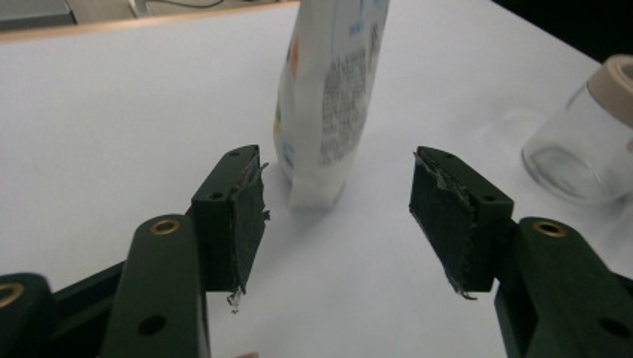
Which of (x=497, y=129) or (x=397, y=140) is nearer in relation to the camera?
(x=397, y=140)

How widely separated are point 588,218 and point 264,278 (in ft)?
0.867

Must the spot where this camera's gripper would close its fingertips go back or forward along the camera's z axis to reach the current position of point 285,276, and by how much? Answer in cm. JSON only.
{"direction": "forward", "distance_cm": 8.1}

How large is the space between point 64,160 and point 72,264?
0.077 metres

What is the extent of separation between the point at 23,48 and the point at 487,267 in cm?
37.2

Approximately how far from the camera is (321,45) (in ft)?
0.414

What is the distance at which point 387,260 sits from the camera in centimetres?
20.7

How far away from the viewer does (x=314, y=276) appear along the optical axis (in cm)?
19.1

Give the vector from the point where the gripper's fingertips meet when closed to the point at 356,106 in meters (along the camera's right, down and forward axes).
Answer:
(0.015, -0.032, 0.054)

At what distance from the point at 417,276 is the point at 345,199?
69 millimetres

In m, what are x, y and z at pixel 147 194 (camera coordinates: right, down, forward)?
(-0.108, 0.010, 0.206)

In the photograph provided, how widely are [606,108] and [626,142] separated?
2.7cm

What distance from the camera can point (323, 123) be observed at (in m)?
0.157

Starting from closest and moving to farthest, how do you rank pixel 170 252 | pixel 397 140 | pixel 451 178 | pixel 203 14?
pixel 170 252 → pixel 451 178 → pixel 397 140 → pixel 203 14

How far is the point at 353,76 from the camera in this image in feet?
0.477

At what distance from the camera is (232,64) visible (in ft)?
1.007

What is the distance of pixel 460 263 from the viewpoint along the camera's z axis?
83 millimetres

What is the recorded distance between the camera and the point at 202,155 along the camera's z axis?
9.15 inches

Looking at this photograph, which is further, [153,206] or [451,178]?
[153,206]

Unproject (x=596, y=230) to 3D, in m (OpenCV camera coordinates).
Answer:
(0.222, 0.041, 0.255)

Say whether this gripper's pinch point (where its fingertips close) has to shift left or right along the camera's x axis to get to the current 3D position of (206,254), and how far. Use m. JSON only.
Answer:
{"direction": "left", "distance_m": 0.032}

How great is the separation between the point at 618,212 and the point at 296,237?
0.910 feet

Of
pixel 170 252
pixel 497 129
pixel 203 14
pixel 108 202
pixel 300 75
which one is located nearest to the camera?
pixel 170 252

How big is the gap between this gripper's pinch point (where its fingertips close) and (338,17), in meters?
0.056

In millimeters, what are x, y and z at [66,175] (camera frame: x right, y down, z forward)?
(-159, -3, 204)

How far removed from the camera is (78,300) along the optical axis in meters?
0.065
